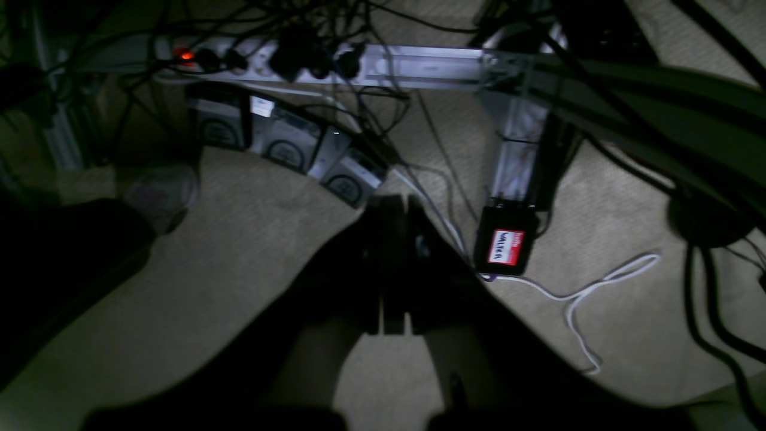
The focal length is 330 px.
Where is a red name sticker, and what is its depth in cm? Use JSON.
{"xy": [505, 243], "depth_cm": 59.8}
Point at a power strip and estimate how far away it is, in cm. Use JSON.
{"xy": [263, 60], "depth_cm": 45.8}
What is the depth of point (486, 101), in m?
0.51
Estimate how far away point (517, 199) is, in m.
0.58
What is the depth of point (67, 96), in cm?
51.7
